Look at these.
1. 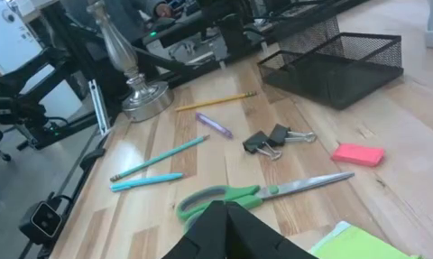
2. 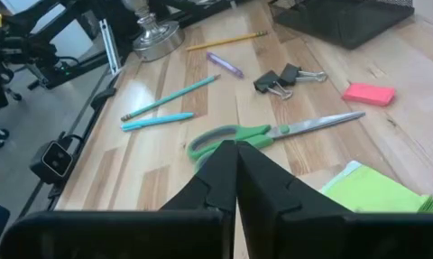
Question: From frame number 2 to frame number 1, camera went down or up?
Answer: up

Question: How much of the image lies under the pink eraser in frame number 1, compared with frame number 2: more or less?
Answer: less

